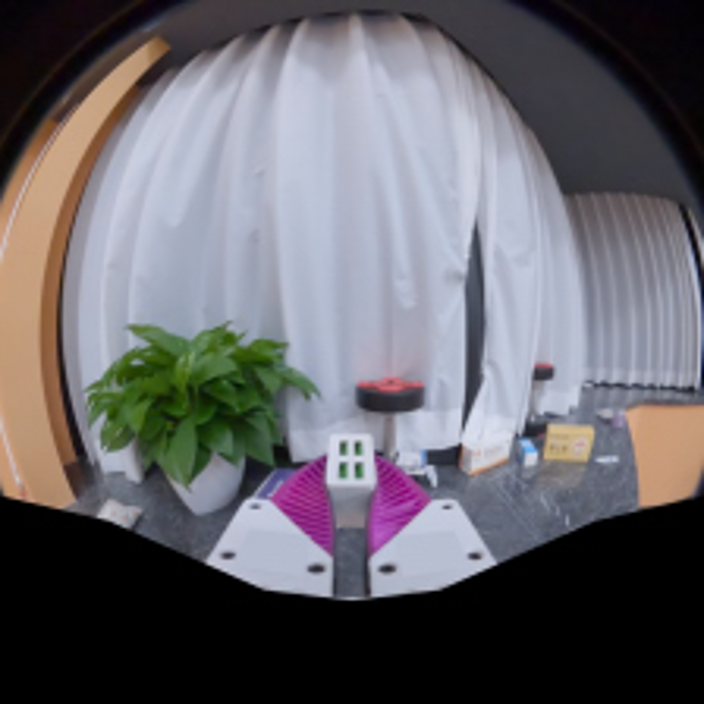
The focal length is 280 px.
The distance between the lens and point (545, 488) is 49.6 cm.
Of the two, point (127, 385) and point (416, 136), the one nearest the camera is point (127, 385).
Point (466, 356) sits 71.8 cm from the camera.
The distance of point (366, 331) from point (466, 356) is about 29.6 cm.
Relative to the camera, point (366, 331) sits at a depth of 65.8 cm.
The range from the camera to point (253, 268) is 61.0 cm.
